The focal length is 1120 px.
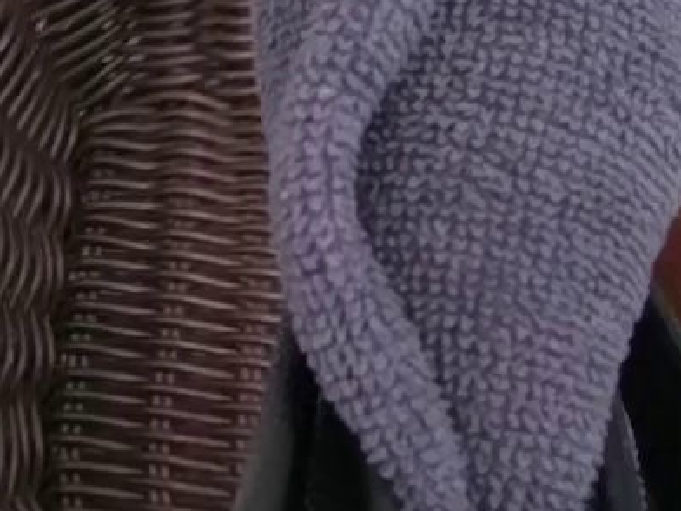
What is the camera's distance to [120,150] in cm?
29.5

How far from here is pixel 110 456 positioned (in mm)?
268

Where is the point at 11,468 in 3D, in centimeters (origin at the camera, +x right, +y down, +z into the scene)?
(-7.4, 4.8, 25.1)

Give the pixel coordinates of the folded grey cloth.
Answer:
[509,35]

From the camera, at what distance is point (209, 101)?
0.995ft

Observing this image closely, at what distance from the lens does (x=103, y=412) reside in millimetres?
271

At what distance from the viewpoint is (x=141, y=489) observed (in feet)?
0.873

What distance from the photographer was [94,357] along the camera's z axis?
0.276 meters

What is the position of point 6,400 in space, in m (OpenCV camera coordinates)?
(-0.075, 0.033, 0.254)

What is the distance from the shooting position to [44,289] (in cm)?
27.3

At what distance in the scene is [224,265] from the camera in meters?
0.287
